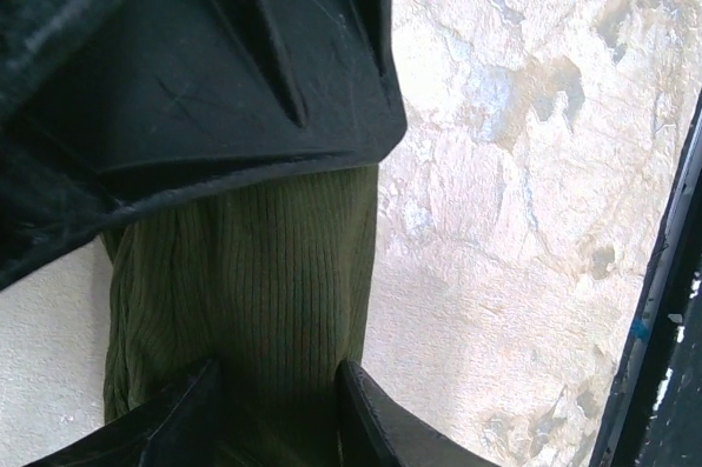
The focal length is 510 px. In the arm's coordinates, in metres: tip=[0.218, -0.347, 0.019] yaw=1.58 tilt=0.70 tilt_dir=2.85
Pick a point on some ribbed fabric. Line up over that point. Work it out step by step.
Ribbed fabric: at (240, 287)
Where the gripper would land: (279, 368)
Offset right in the picture ~ -0.013 m
Offset up in the picture ~ 0.026 m
Picture right, in the arm's axes = (cos(yaw), sin(yaw)) = (cos(1.58), sin(1.58)) = (-0.009, 1.000)
Picture up, in the arm's axes = (-sin(yaw), cos(yaw)) = (-1.000, -0.009)
Move = offset right * picture right + offset up * picture up = -0.013 * (-0.009, 1.000) + 0.026 * (-1.000, -0.009) = (-0.026, -0.013) m
Target = tip + move = (0.218, -0.347) + (-0.026, -0.013) = (0.192, -0.360) m
Length of the move = sqrt((-0.026)**2 + (-0.013)**2) = 0.029 m
Lined up to begin with (within 0.02 m)? 0.029 >= 0.02, so no
